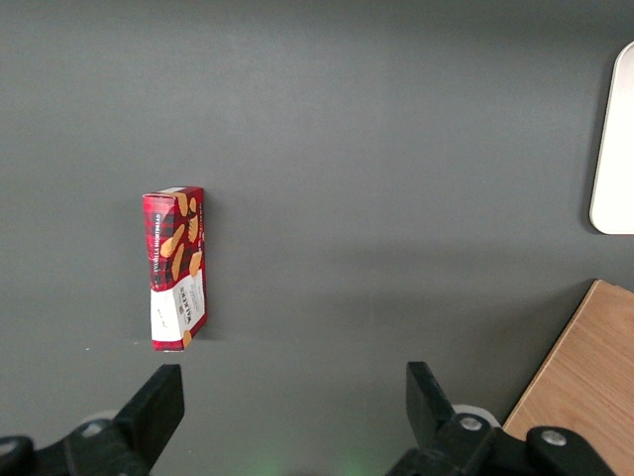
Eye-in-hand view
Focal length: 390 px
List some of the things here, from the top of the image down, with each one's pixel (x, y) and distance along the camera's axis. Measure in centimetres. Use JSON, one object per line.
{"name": "red shortbread cookie box", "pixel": [173, 216], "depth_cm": 45.5}
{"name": "brown wooden board", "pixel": [584, 385], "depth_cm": 52.0}

